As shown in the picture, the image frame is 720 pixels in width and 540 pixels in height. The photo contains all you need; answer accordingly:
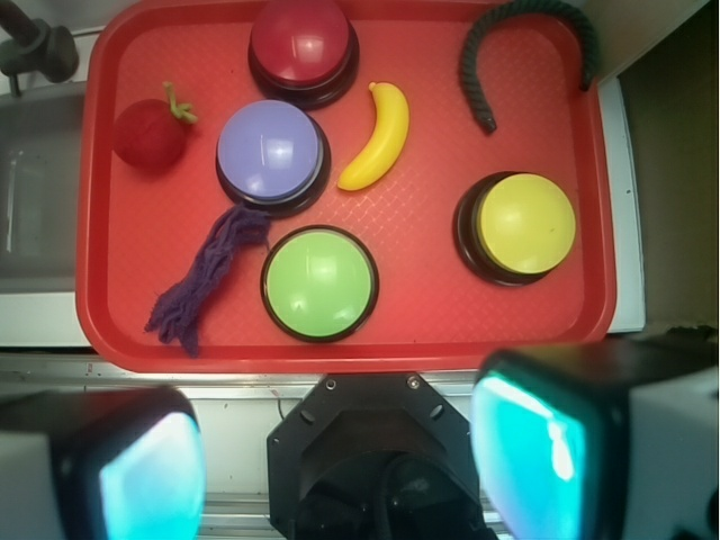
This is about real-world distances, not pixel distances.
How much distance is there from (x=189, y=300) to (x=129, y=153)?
0.365ft

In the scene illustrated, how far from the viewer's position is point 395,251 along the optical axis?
0.924ft

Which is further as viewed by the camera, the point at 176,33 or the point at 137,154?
the point at 176,33

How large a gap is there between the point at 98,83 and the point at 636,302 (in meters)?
0.46

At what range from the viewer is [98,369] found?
0.27 metres

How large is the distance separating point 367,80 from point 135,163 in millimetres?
185

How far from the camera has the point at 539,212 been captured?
251 millimetres

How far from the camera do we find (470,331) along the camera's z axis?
280 mm

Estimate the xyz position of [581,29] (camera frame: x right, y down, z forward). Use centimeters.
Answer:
(19.6, -20.2, 28.0)

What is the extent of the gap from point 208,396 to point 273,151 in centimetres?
18.3

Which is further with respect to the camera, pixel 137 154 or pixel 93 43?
pixel 93 43

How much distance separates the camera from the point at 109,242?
0.28 meters

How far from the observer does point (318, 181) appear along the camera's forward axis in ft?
0.87

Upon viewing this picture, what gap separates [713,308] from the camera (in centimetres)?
23.2

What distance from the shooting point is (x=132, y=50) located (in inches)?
11.20

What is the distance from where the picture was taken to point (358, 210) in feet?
0.93

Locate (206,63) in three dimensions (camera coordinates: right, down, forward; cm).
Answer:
(-10.8, -16.8, 28.5)

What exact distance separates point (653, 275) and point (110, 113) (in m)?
0.45

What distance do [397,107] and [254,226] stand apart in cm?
13.3

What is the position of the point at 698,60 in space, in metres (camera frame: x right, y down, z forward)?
(0.251, -0.152, 0.221)
